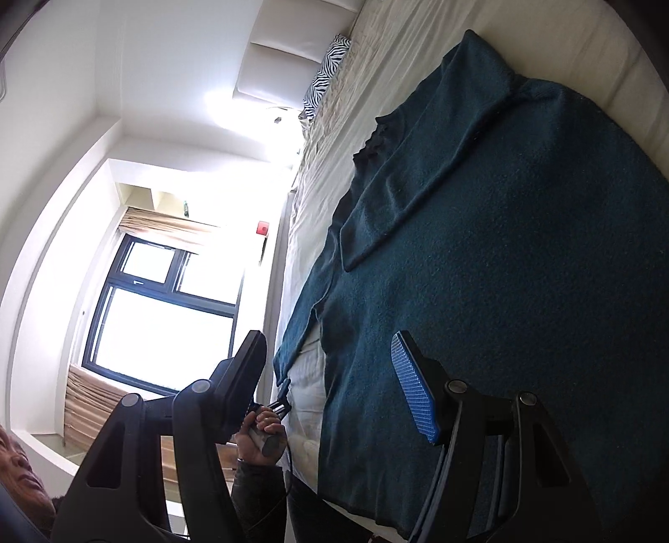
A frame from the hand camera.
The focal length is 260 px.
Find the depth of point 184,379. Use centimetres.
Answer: Somewhere near 209.3 centimetres.
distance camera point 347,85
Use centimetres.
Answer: It's about 82.6 centimetres away.
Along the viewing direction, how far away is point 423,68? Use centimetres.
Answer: About 29.4 centimetres.
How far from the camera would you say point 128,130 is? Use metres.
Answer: It's roughly 1.766 metres from the lens.
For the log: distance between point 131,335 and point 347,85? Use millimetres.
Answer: About 2838 millimetres apart.
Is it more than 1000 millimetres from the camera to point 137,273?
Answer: yes
